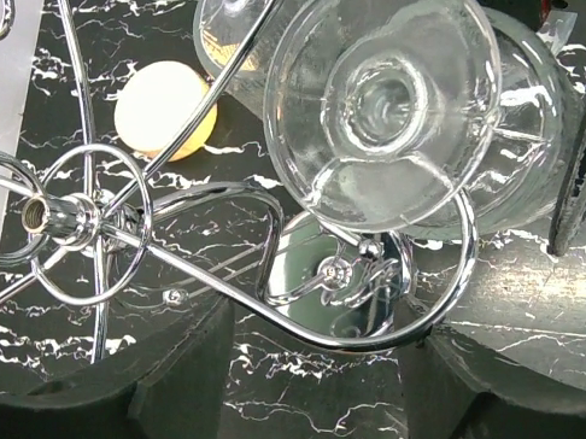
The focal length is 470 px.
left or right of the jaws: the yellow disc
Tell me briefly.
Looks like left.
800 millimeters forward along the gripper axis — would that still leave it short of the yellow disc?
No.
